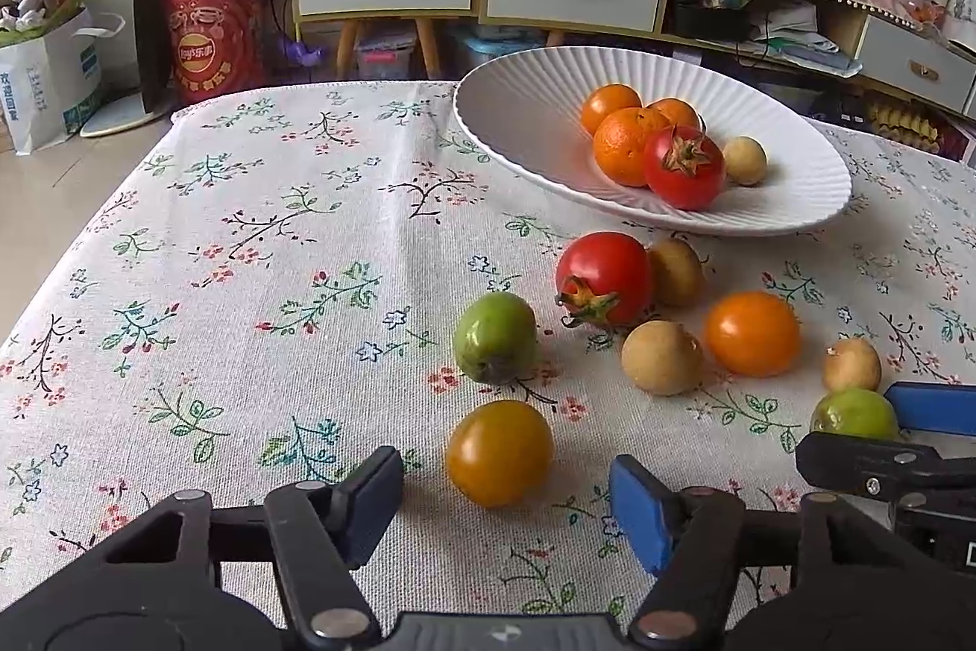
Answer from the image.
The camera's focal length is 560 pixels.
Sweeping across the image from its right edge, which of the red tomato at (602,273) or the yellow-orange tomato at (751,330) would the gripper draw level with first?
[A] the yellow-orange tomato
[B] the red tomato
[A]
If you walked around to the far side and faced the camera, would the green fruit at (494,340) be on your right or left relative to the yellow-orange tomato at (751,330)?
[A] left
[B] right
[B]
